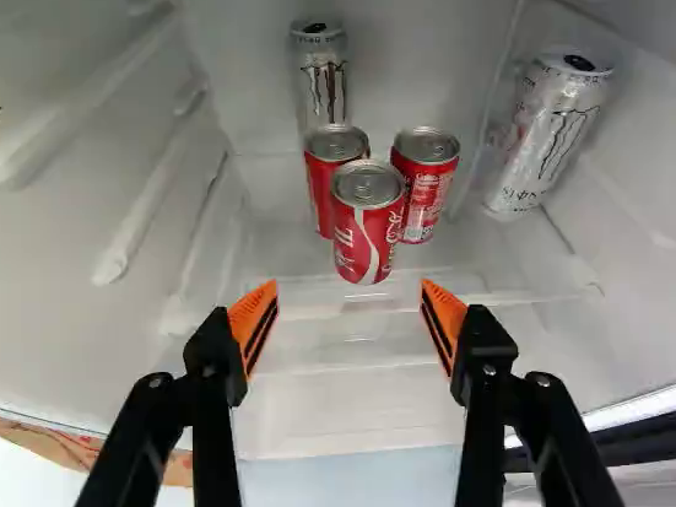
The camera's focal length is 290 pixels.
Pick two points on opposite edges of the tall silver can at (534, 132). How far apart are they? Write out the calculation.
True size ≈ 6.0 cm
Edges: (512, 121), (576, 152)
Size in pixels = √((576 - 512)² + (152 - 121)²) = 71 px
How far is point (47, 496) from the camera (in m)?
0.462
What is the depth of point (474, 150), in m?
0.449
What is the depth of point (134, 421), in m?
0.099
